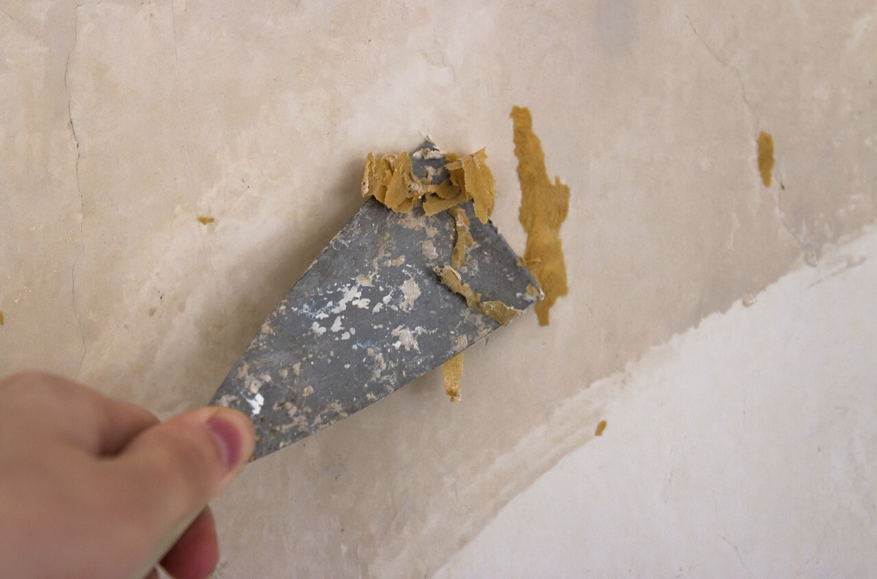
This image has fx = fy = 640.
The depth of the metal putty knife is 0.216m.
